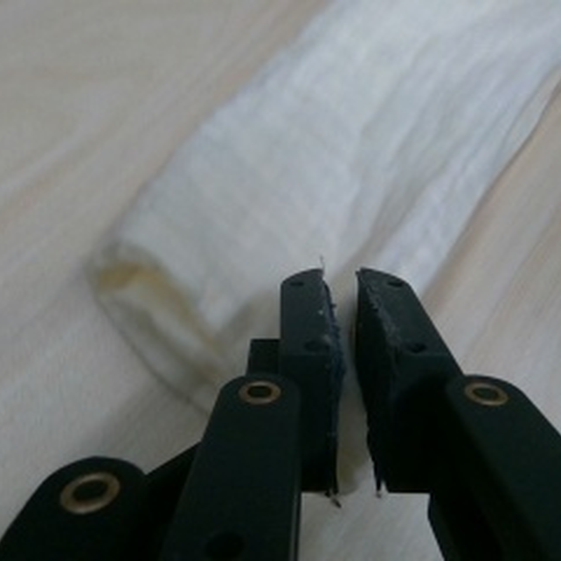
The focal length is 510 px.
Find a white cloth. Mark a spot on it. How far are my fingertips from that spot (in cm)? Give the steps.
Where the fingertips would meet: at (340, 314), depth: about 11.4 cm
White cloth: at (335, 169), depth: about 15.3 cm
Ahead = object depth - fingertip depth = 15.3 - 11.4 = 3.9 cm
Right of the fingertips: about 0.2 cm
Down from the fingertips: about -4.1 cm
Total distance = sqrt(ahead^2 + right^2 + down^2) = sqrt(3.9^2 + 0.2^2 + (-4.1)^2) = 5.7 cm
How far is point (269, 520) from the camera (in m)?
0.051
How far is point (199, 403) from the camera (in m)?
0.120
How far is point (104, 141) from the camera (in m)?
0.145
